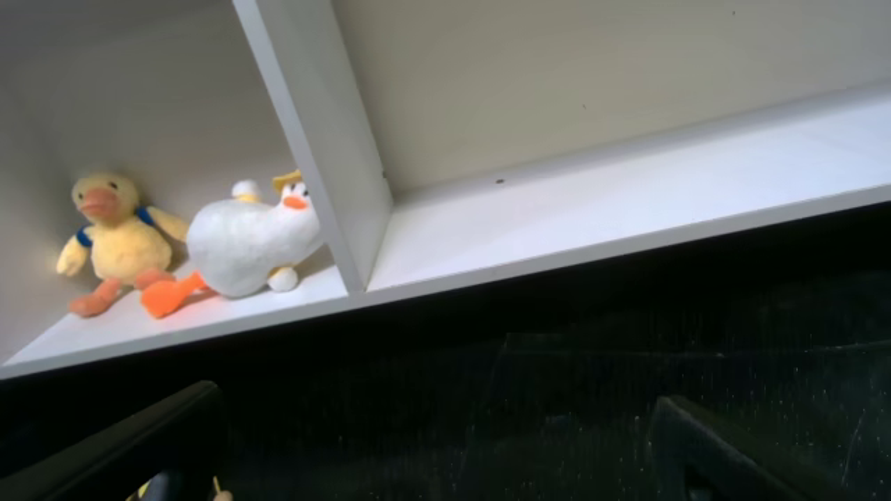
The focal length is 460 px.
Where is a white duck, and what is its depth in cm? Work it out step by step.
Location: (252, 238)
Edges: (218, 202), (237, 296)
Apparent size = sqrt((237 - 218)^2 + (296 - 202)^2) = 96 px
Physical size: about 7.4 cm
Distance = focal length * physical size / apparent size = 460 * 7.4 / 96 = 35.5 cm
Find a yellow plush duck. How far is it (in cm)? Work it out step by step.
Location: (128, 248)
Edges: (110, 305), (134, 188)
Apparent size = sqrt((134 - 110)^2 + (305 - 188)^2) = 119 px
Physical size: about 11.1 cm
Distance = focal length * physical size / apparent size = 460 * 11.1 / 119 = 42.9 cm
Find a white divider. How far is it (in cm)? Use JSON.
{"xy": [293, 29], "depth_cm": 29.3}
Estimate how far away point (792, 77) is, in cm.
44.1
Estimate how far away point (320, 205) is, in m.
0.295
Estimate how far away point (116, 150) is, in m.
0.425
